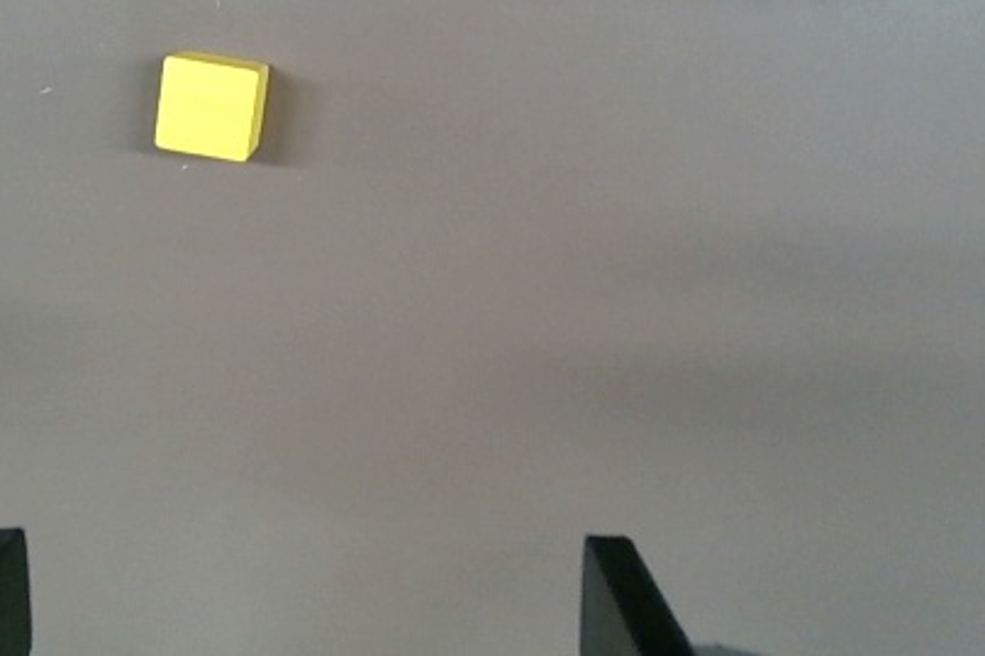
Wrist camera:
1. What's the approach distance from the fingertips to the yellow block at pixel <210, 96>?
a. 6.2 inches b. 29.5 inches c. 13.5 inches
c. 13.5 inches
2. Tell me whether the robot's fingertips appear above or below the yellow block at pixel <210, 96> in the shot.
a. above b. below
b. below
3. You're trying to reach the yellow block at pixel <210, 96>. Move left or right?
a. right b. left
b. left
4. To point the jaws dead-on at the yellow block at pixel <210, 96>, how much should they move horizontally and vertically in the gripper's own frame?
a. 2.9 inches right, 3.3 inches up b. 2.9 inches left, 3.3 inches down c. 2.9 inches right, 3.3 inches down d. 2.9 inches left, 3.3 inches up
d. 2.9 inches left, 3.3 inches up
